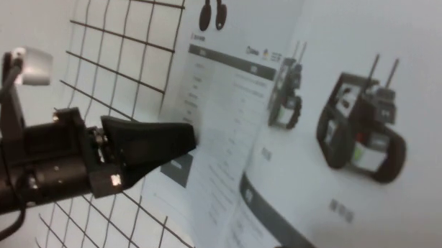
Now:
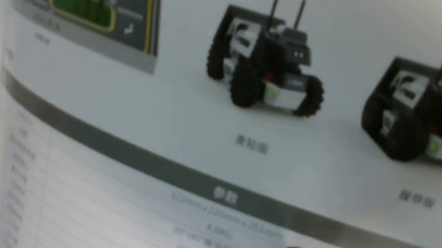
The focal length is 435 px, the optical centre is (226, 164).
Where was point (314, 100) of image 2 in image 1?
moved
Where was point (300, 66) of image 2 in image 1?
moved
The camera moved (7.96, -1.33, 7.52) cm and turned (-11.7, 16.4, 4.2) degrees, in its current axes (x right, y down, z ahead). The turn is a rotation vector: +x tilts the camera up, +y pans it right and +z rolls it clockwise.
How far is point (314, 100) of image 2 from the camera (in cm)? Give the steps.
Same point in image 1: it moved, so can't triangulate
Estimated depth ≈ 12.5 cm
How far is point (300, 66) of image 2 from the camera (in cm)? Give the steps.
Same point in image 1: it moved, so can't triangulate
Estimated depth ≈ 12.2 cm
